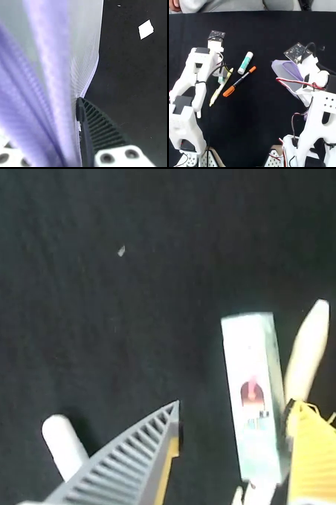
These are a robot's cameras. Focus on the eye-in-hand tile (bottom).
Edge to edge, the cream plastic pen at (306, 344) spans 0.012 m.
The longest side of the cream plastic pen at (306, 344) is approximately 0.042 m.
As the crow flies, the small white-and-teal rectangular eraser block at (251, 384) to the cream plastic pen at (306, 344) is 0.028 m.
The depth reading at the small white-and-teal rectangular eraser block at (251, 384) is 0.131 m.
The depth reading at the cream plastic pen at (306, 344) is 0.136 m.
